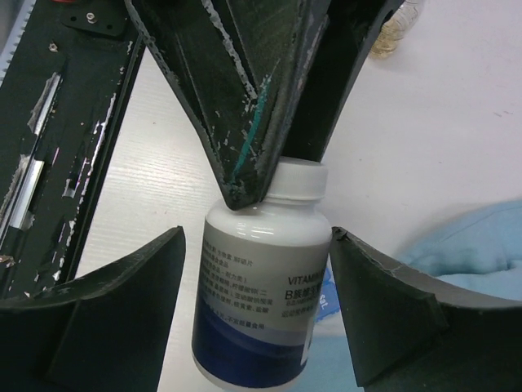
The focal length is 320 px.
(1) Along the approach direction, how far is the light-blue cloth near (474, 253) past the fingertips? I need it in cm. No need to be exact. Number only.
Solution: 7
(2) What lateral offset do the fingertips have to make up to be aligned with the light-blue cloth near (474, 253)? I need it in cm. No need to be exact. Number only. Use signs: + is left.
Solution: -21
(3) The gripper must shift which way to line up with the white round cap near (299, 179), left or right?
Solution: right
